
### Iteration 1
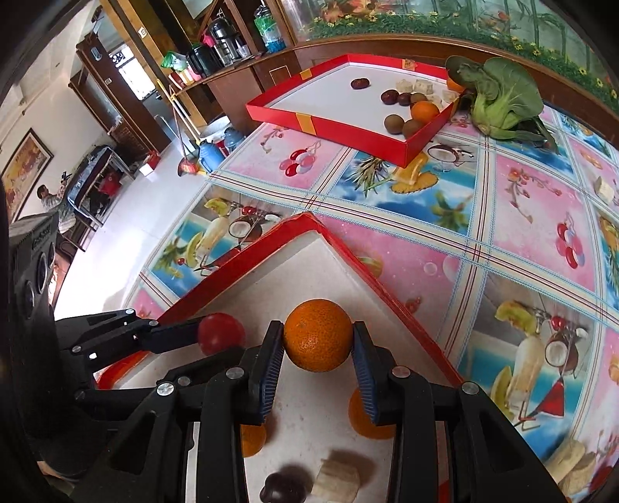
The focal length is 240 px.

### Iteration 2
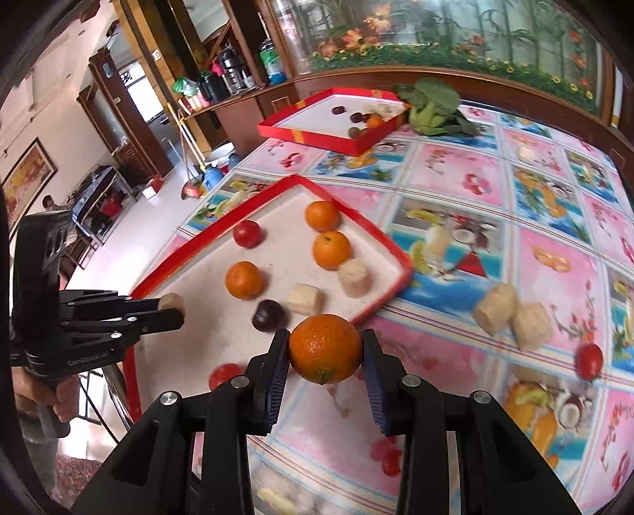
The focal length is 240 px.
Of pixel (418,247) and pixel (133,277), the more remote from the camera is pixel (133,277).
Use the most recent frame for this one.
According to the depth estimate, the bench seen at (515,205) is 22 cm from the camera.
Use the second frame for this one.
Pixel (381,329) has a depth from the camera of 19 cm.
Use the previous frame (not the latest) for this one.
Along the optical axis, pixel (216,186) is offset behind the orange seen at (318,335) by 15 cm.
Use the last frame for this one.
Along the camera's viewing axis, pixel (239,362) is 20 cm out.
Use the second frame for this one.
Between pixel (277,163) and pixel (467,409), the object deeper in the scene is pixel (277,163).
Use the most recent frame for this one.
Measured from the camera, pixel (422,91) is 29 cm away.
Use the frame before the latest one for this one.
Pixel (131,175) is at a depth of 251 cm.
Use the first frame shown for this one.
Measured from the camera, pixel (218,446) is 4 cm away.
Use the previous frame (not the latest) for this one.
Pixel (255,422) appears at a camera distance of 6 cm.
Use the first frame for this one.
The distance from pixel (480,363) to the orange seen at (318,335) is 11 cm.
